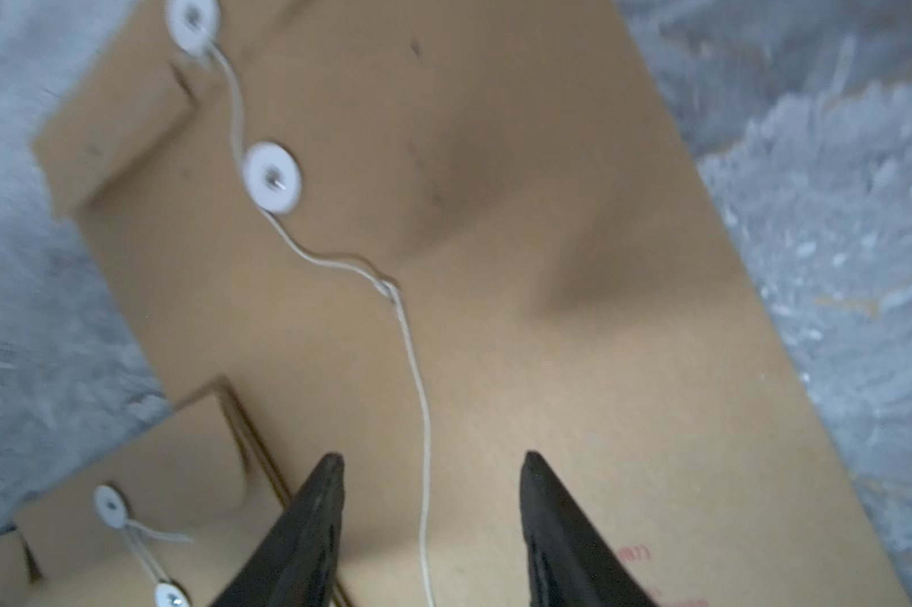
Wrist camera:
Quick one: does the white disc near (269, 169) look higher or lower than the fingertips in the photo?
higher
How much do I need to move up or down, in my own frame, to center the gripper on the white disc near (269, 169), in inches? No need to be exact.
up 2 in
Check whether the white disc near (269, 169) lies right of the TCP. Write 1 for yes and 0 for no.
0
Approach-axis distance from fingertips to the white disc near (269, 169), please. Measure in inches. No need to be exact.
around 3 in
